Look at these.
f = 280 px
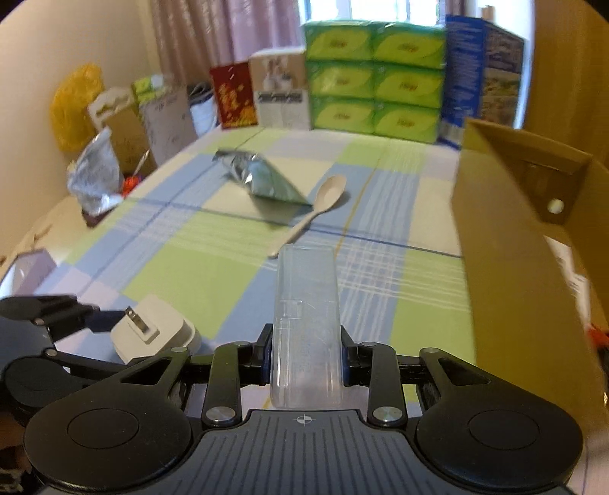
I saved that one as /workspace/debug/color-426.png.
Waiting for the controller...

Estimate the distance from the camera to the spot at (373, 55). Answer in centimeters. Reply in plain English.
The depth of the spot at (373, 55) is 41.1 centimeters.
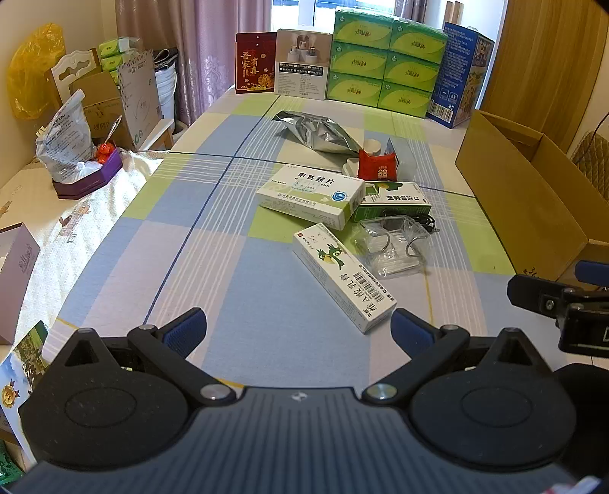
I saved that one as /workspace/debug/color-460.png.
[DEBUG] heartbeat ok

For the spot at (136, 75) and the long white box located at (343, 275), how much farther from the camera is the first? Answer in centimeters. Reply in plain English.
The depth of the spot at (136, 75) exceeds that of the long white box located at (343, 275) by 66.2 centimeters.
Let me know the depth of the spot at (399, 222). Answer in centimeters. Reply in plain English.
From where the picture was taken, the spot at (399, 222) is about 33.7 centimeters away.
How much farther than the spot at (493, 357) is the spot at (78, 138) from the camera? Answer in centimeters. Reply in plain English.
How much farther the spot at (78, 138) is than the spot at (493, 357) from the camera: 72.8 centimeters.
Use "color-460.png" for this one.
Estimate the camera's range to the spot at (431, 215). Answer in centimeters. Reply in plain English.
Seen from the camera, the spot at (431, 215) lies at a depth of 39.5 centimeters.
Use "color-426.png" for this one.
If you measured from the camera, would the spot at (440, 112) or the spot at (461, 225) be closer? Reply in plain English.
The nearer to the camera, of the spot at (440, 112) and the spot at (461, 225), is the spot at (461, 225).
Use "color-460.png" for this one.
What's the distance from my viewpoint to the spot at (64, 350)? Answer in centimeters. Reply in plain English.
The camera's distance to the spot at (64, 350) comes out to 6.4 centimeters.
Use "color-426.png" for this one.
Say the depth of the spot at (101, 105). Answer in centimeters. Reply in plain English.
In camera coordinates, the spot at (101, 105) has a depth of 102.5 centimeters.
